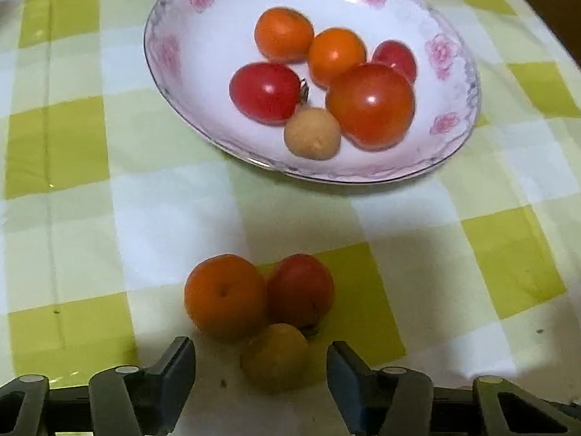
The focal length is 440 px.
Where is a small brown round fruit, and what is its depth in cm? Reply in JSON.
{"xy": [276, 357], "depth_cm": 15.6}
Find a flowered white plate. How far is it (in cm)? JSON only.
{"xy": [197, 35], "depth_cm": 22.3}
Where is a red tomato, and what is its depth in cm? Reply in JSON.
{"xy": [263, 91], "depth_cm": 19.3}
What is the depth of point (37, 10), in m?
0.237
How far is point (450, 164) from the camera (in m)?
0.226
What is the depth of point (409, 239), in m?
0.205
